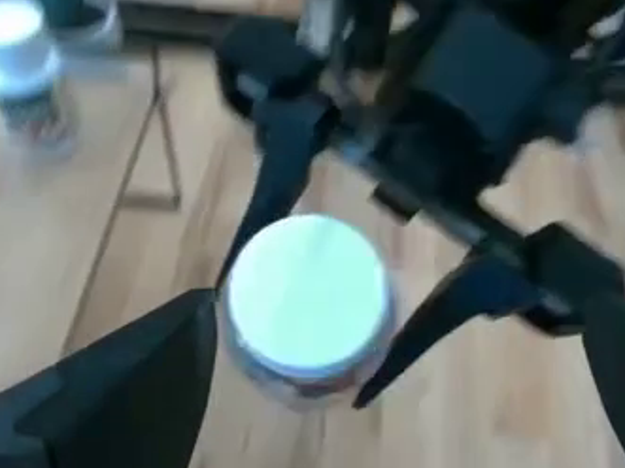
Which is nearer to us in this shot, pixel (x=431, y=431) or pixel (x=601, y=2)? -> Pixel (x=601, y=2) is closest.
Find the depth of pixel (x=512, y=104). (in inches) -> That's 7.1in.
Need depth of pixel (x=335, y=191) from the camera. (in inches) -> Maybe 24.0in.
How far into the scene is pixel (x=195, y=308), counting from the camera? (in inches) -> It's roughly 3.8in from the lens.
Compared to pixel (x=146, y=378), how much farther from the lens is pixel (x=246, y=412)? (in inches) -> Approximately 15.5in.
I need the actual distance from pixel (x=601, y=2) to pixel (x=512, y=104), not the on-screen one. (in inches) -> The distance is about 2.6in.
